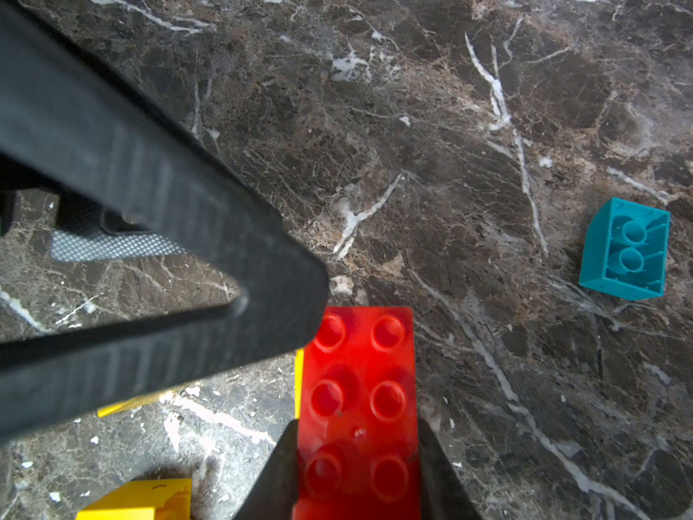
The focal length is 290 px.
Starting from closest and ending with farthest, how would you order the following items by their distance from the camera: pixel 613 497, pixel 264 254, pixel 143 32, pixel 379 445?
pixel 264 254, pixel 379 445, pixel 613 497, pixel 143 32

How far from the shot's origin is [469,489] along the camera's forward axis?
0.16m

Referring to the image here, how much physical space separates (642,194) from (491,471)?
0.19 metres

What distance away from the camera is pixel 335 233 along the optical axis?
0.20m

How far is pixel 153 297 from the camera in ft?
0.64

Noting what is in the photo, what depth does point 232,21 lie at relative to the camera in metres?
0.24

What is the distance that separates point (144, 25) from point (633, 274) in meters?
0.39

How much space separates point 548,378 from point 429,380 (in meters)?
0.07

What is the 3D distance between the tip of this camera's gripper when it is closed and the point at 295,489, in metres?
0.03

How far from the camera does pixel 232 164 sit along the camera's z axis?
21.5 cm

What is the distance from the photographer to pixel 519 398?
16.8 cm

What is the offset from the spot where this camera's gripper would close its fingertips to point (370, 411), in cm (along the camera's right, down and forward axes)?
(0.4, -1.6, -1.9)

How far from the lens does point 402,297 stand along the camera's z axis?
0.18 m

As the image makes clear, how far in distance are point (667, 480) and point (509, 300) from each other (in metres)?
0.12

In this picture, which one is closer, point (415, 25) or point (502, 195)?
point (502, 195)

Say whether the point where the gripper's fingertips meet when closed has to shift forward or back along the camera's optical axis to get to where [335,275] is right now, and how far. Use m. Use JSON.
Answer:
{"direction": "forward", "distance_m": 0.097}

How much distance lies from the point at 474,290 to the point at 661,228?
0.349 feet

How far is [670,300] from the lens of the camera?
0.17 m

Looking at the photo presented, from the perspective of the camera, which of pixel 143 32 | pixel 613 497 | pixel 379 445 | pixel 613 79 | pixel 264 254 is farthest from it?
pixel 143 32

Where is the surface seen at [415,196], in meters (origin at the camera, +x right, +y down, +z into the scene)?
(0.048, -0.041, 0.201)

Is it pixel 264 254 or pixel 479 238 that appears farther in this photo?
pixel 479 238

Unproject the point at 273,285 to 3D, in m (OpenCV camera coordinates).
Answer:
(-0.012, 0.004, 0.047)

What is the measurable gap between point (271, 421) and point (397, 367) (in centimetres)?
12.8

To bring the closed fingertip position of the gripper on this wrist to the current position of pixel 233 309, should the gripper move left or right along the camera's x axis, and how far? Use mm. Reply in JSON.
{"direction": "left", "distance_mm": 20}

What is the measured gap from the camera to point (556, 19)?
0.23 metres

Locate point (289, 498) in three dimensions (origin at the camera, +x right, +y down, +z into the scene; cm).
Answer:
(-1.3, 5.3, 6.8)
